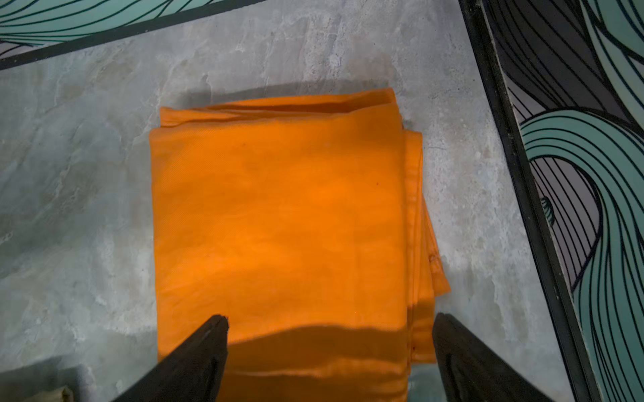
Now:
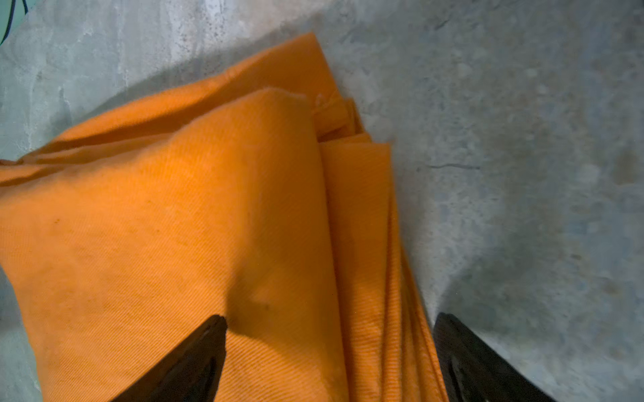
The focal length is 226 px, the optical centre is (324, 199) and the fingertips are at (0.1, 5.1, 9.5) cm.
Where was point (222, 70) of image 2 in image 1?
[339, 92]
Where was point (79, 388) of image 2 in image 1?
[216, 259]
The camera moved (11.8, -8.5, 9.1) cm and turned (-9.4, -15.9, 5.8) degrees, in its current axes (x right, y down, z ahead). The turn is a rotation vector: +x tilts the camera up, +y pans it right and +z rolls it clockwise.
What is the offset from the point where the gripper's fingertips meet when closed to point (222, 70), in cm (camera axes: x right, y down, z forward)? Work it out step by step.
Same point in image 1: (339, 92)
Lens distortion: small
Without the rotation = (339, 92) rotated by (9.4, 15.9, -5.8) degrees = (395, 30)
Shift in x = 395 − 222 = 173 px
Pixels from centre = 395 − 324 = 71 px
Depth = (focal length × move right − pixels from centre × move ahead) ÷ shift = (226 × 11.8 − 71 × 9.1) ÷ 173 = (2666.8 − 646.1) ÷ 173 = 2020.7 ÷ 173 = 11.7 cm
Right of the camera ≈ -5.3 cm
Down from the camera ≈ -6.2 cm
From the fingertips = (right, down, depth) − fingertips = (-5.3, -6.2, 11.7) − (0.1, 5.1, 9.5) = (-5.4, -11.3, 2.2) cm
Between the fingers? no
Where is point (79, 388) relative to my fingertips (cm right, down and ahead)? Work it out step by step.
Same point in image 1: (216, 259)
Lens distortion: small
Without the rotation = (216, 259) rotated by (9.4, 15.9, -5.8) degrees = (292, 224)
Shift in x = 292 − 79 = 213 px
Pixels from centre = 292 − 324 = -32 px
Depth = (focal length × move right − pixels from centre × move ahead) ÷ shift = (226 × 11.8 − (-32) × 9.1) ÷ 213 = (2666.8 − (-291.2)) ÷ 213 = 2958 ÷ 213 = 13.9 cm
Right of the camera ≈ -15.1 cm
Down from the camera ≈ 10.9 cm
From the fingertips = (right, down, depth) − fingertips = (-15.1, 10.9, 13.9) − (0.1, 5.1, 9.5) = (-15.2, 5.8, 4.4) cm
Between the fingers? no
